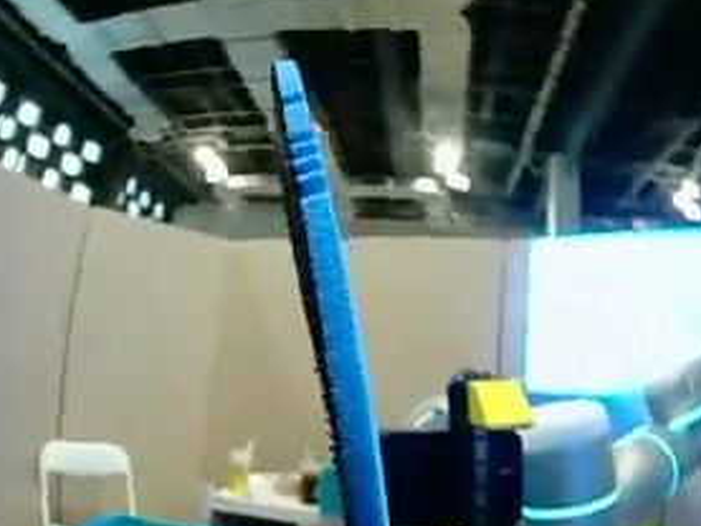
delta depth the spot at pixel (x=221, y=279) vs the spot at pixel (x=477, y=357)?
1. 0.54 m
2. 0.15 m
3. 0.28 m
1.
Along the viewing direction, how far away is the spot at pixel (x=218, y=193)?
1. 7.74 m
2. 2.92 m
3. 12.60 m
4. 4.76 m
1.
Give me the depth of the spot at pixel (x=8, y=82).
1. 1.23 m
2. 2.58 m
3. 5.41 m
4. 0.59 m
3.
Estimate how far from the lens the spot at pixel (x=669, y=289) is.
1. 3.39 m
2. 6.59 m
3. 0.89 m
4. 1.74 m
4.
I want to know how far the spot at pixel (x=530, y=72) is from the camera.
1. 2.94 m
2. 5.61 m
3. 10.69 m
2.
The spot at pixel (x=87, y=183) and the spot at pixel (x=530, y=72): distance?
1. 5.92 m
2. 12.75 m
1.
Along the viewing direction, how far away is the spot at pixel (x=87, y=183)?
1. 6.90 m
2. 11.80 m
1.
